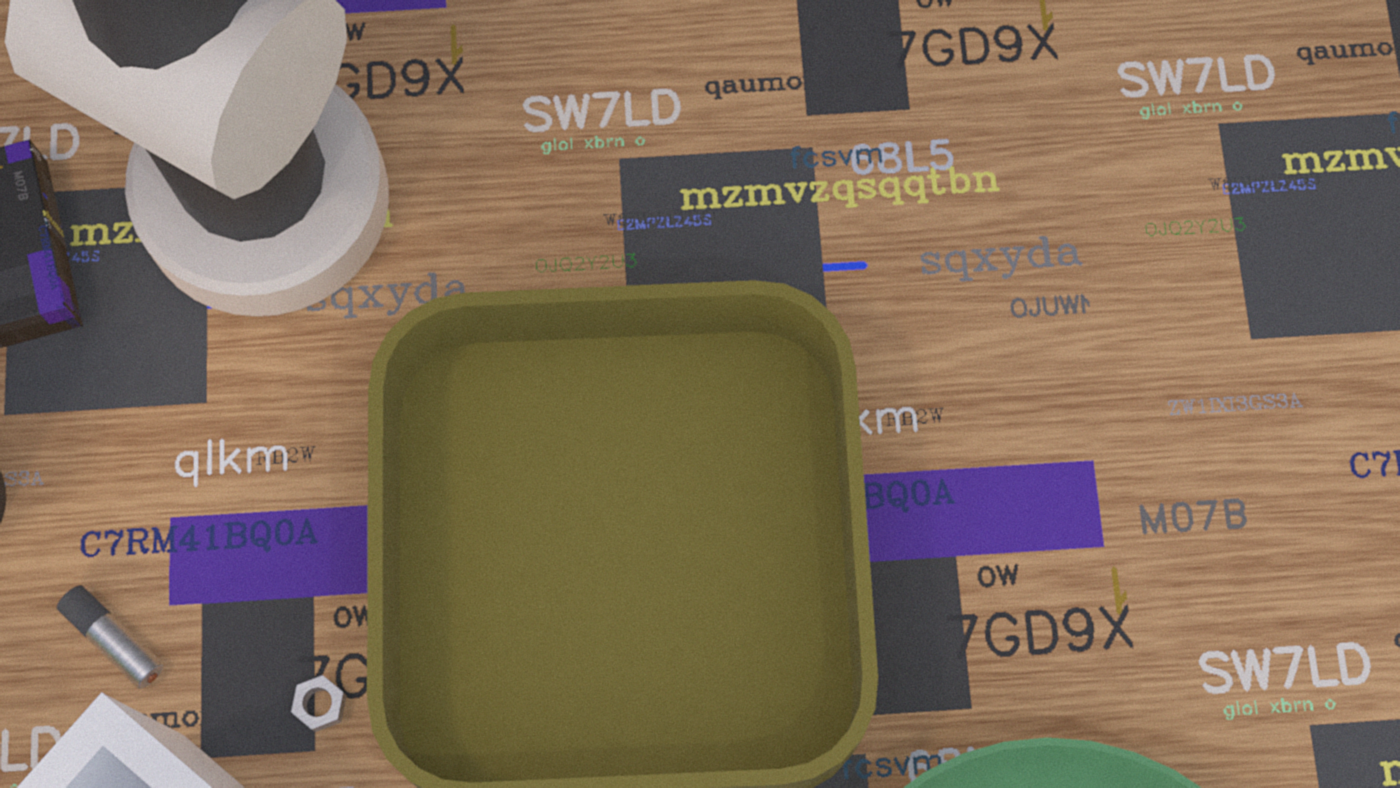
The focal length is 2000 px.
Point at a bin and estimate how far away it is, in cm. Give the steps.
Position in the image: (618, 540)
Edges: (368, 534), (867, 534)
Size in pixels = 867 - 368 = 499 px
Actual size ~ 20.0 cm
Distance = focal length * actual size / size in pixels = 2000 * 20.0 / 499 = 80.2 cm
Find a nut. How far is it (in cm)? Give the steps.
Position in the image: (305, 695)
Edges: (297, 685), (340, 722)
Size in pixels = sqrt((340 - 297)**2 + (722 - 685)**2) = 57 px
Actual size ~ 2.4 cm
Distance = focal length * actual size / size in pixels = 2000 * 2.4 / 57 = 84.2 cm
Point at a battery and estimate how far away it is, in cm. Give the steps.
Position in the image: (110, 636)
Edges: (65, 593), (154, 679)
Size in pixels = sqrt((154 - 65)**2 + (679 - 593)**2) = 124 px
Actual size ~ 5.3 cm
Distance = focal length * actual size / size in pixels = 2000 * 5.3 / 124 = 85.5 cm
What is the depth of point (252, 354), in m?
0.880
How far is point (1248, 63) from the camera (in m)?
0.921
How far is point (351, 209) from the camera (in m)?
0.862
